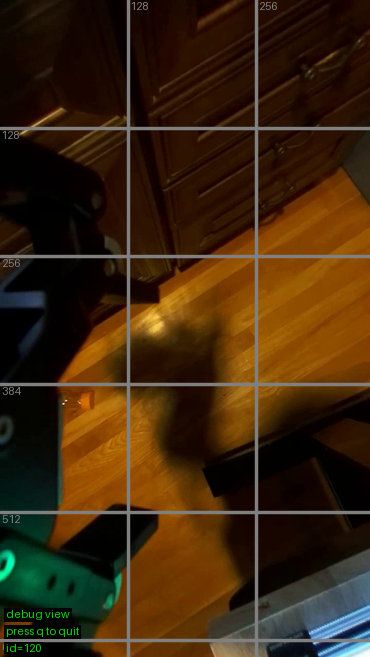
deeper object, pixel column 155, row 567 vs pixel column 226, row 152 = pixel column 155, row 567
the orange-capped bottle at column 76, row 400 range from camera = 42 inches
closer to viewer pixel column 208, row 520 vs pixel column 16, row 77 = pixel column 16, row 77
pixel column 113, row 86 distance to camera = 13 inches
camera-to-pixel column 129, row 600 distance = 40 inches
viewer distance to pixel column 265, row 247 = 44 inches
